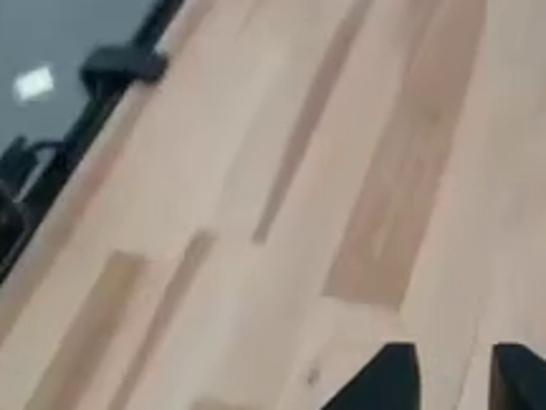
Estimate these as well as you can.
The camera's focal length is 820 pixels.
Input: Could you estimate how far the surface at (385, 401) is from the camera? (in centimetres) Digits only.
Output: 8.5
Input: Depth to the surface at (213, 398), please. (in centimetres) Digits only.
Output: 43.5
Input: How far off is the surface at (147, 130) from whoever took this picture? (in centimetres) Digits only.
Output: 56.8
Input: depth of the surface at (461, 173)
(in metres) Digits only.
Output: 0.502
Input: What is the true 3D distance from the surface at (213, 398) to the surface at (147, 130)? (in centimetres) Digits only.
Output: 20.7
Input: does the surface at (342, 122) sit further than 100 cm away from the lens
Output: no
